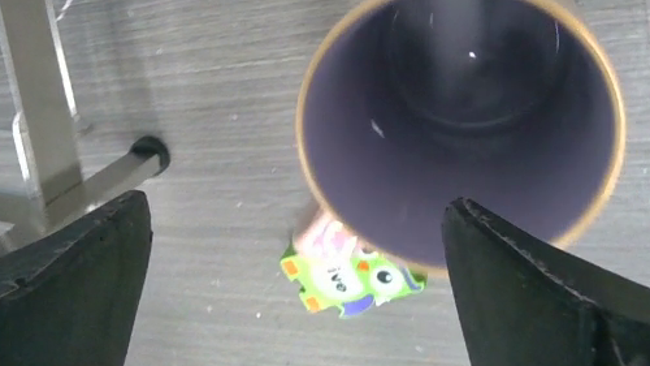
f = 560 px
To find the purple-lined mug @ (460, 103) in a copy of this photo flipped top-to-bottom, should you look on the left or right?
Right.

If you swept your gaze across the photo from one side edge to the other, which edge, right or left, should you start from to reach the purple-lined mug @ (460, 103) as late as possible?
Left.

